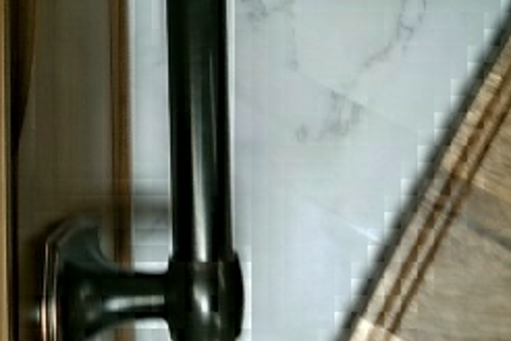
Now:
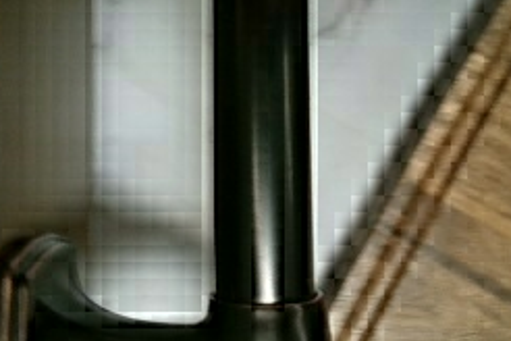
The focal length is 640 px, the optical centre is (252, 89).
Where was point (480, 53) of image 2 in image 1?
[496, 72]
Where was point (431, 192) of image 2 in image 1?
[462, 176]
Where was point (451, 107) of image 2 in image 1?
[475, 113]
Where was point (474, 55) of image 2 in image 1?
[491, 74]
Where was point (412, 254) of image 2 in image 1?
[449, 222]
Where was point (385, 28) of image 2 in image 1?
[425, 53]
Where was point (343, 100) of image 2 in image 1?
[394, 109]
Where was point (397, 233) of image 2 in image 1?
[437, 208]
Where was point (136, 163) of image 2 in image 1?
[242, 160]
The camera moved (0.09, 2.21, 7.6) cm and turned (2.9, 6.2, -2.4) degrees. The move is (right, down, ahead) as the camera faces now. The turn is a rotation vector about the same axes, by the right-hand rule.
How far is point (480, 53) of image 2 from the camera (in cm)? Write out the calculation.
Match in image 1: (496, 72)
Lens distortion: small
With the camera's turn undone = (496, 72) rotated by (-2.9, -6.2, 2.4) degrees = (419, 113)
Parallax in x = 419 - 480 = -61 px
Pixels from centre = 419 - 252 = 167 px
Depth = (focal length · move right - pixels from centre · move ahead) / parallax = (640 · 0.09 - 167 · 7.6) / (-61) = (57.6 - 1269.2) / (-61) = -1211.6 / (-61) = 19.9 cm
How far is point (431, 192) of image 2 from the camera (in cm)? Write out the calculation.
Match in image 1: (462, 176)
Lens distortion: small
With the camera's turn undone = (462, 176) rotated by (-2.9, -6.2, 2.4) degrees = (385, 213)
Parallax in x = 385 - 431 = -46 px
Pixels from centre = 385 - 252 = 133 px
Depth = (focal length · move right - pixels from centre · move ahead) / parallax = (640 · 0.09 - 133 · 7.6) / (-46) = (57.6 - 1010.8) / (-46) = -953.2 / (-46) = 20.7 cm
